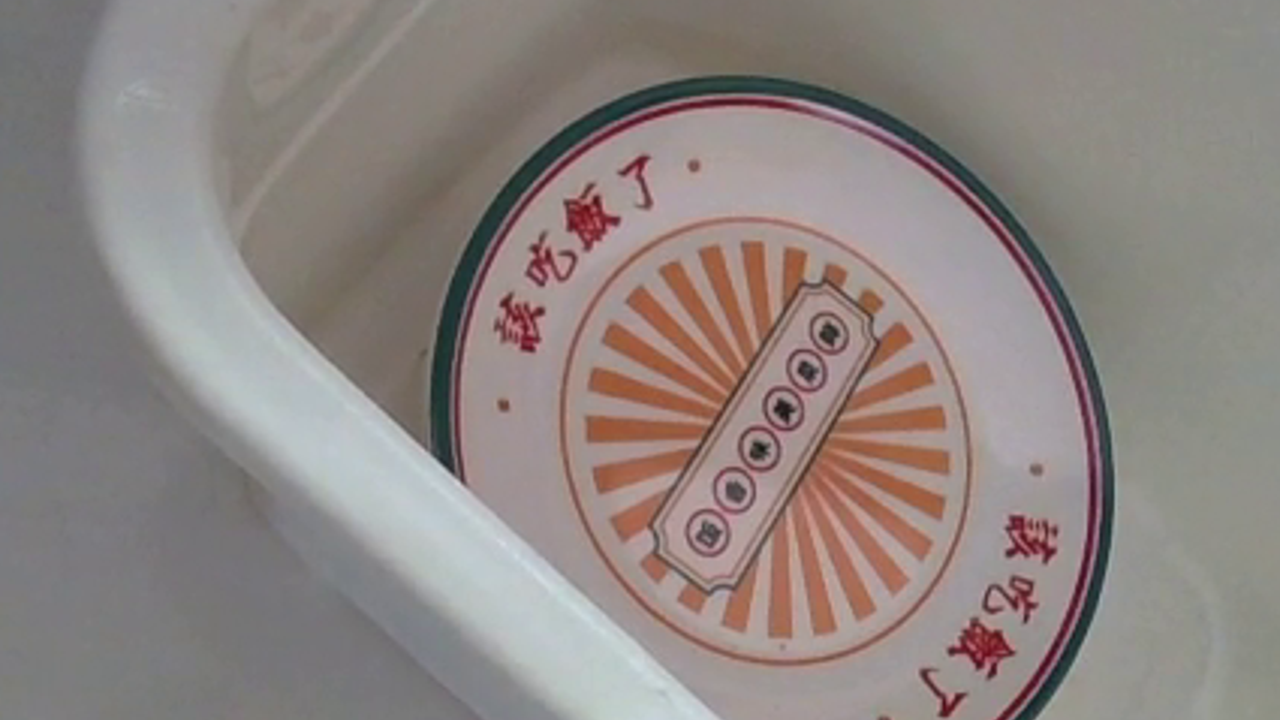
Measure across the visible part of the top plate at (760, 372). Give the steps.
Physical size ≈ 18.0 cm
Opposite edges: (530, 160), (1074, 650)
Size in pixels = √((1074 - 530)² + (650 - 160)²) = 732 px
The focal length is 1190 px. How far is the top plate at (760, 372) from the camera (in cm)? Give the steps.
Depth = focal length · physical size / size in pixels = 1190 · 18.0 / 732 = 29.3 cm
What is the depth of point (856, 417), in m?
0.30
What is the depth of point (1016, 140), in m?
0.29
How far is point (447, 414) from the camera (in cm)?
26.3
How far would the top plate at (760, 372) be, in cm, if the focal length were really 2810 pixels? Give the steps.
Depth = focal length · physical size / size in pixels = 2810 · 18.0 / 732 = 69.1 cm
